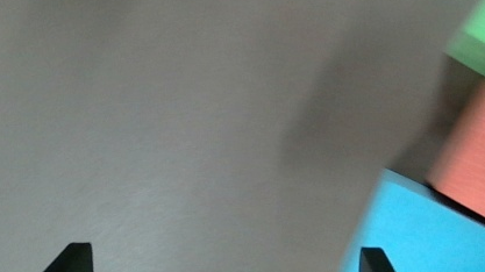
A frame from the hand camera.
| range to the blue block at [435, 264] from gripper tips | 9 centimetres |
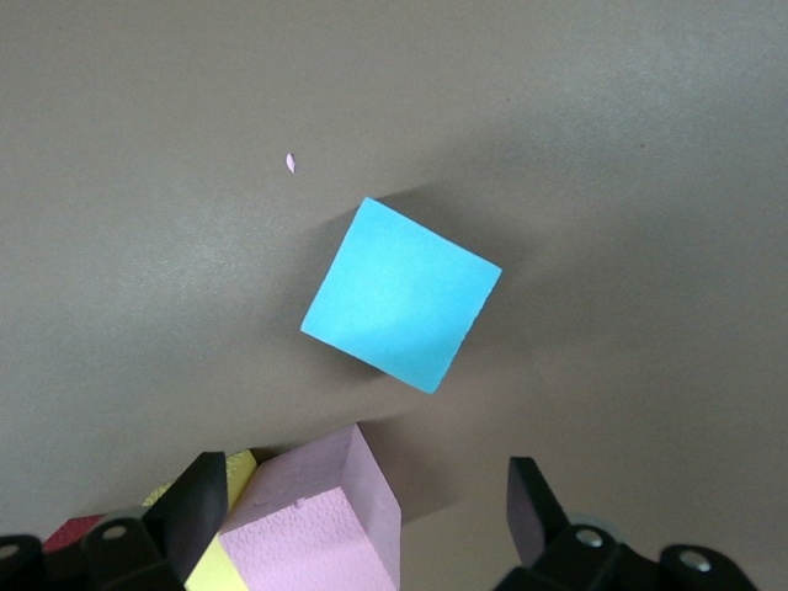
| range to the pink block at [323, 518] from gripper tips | 5 centimetres |
